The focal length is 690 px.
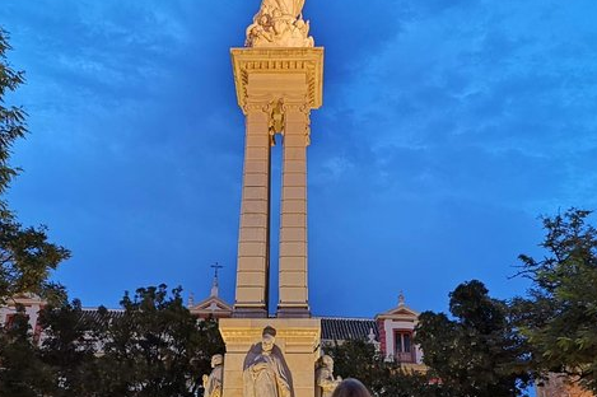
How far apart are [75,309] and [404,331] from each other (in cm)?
2028

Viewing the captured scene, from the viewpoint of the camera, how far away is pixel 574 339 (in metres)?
15.0

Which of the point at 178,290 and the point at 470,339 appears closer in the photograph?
the point at 470,339

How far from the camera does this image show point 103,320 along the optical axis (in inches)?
1095

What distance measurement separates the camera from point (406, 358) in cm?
3937

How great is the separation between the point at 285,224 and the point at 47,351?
13813 mm

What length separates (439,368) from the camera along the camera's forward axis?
73.5 ft

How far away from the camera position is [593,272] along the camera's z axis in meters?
14.7

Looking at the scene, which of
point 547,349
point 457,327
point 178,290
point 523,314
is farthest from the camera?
point 178,290

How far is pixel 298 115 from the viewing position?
18.0 metres

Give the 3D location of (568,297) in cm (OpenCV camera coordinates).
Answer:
(601, 220, 1554)

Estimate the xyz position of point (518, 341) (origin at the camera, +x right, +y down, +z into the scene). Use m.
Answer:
(6.55, 4.27, 20.69)

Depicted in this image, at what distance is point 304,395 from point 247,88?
8.17 metres

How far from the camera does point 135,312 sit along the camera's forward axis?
2644 centimetres

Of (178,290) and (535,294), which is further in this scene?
(178,290)

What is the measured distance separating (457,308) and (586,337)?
10693mm

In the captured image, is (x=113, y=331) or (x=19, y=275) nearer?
(x=19, y=275)

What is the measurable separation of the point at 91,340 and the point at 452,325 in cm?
1423

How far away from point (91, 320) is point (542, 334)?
18309 mm

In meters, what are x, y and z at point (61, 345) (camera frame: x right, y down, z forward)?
(-9.19, 5.71, 26.42)

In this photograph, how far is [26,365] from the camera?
1772cm

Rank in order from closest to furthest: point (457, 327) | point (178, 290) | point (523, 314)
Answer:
point (523, 314), point (457, 327), point (178, 290)

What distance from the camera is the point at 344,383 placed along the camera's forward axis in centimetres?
366
